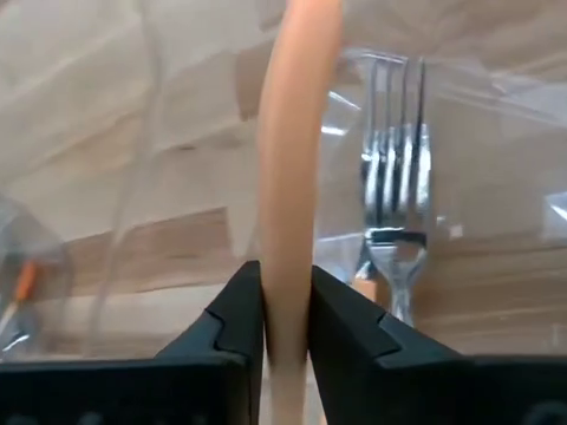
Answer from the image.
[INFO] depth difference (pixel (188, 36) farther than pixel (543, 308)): 8cm
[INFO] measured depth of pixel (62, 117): 29cm
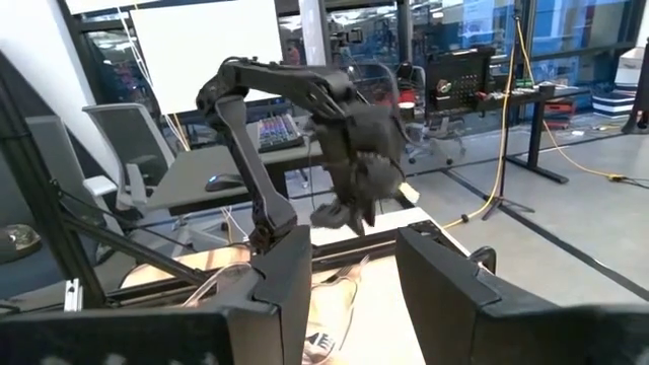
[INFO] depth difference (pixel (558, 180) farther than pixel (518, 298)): 283cm
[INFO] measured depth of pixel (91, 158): 281cm
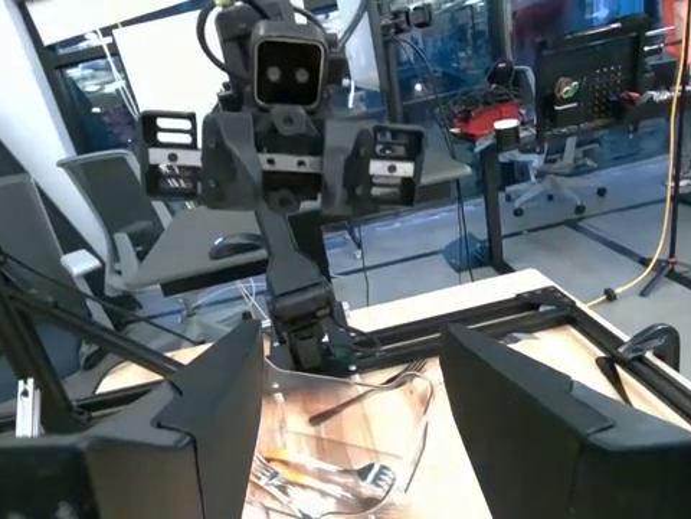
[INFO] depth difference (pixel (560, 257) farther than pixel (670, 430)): 269cm
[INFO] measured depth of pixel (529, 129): 226cm
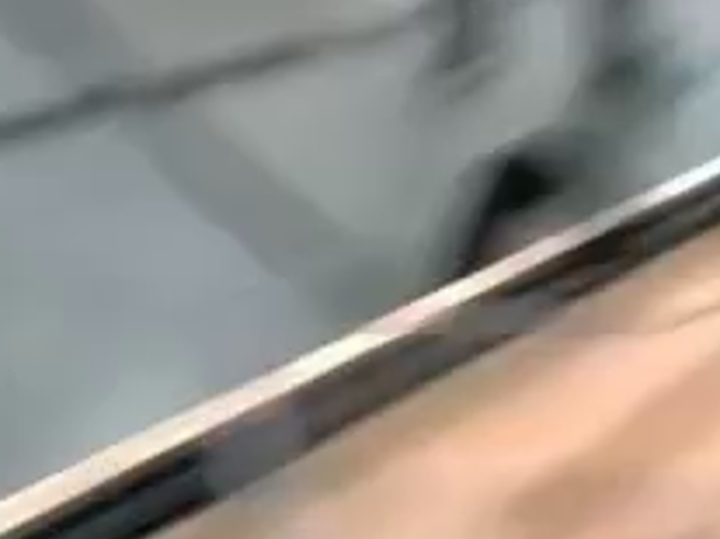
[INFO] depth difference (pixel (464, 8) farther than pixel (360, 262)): 88cm
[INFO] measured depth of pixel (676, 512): 49cm
